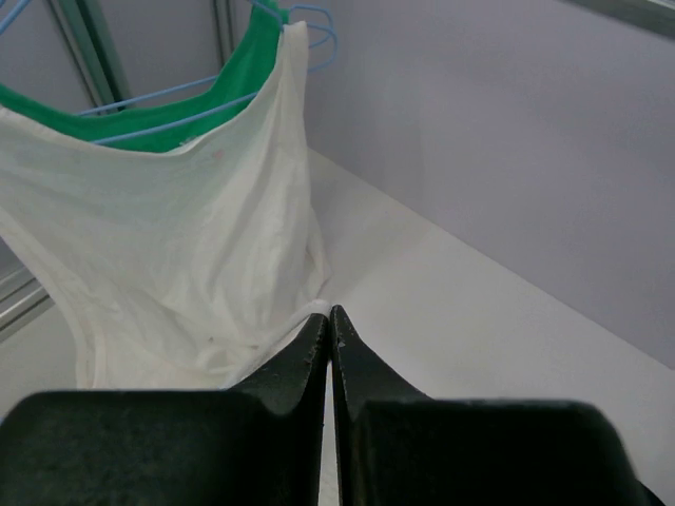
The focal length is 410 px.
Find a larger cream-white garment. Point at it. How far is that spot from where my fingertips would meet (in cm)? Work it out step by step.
Where the fingertips would meet: at (327, 312), depth ≈ 14.9 cm
Larger cream-white garment: at (174, 257), depth ≈ 46.4 cm
Ahead = object depth - fingertip depth = 46.4 - 14.9 = 31.5 cm
Right of the fingertips ≈ -18.0 cm
Down from the fingertips ≈ -1.9 cm
Straight-line distance = √(ahead² + right² + down²) = √(31.5² + (-18.0)² + (-1.9)²) = 36.3 cm
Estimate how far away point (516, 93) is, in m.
0.494
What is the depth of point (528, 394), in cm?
56.0
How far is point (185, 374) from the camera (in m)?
0.473
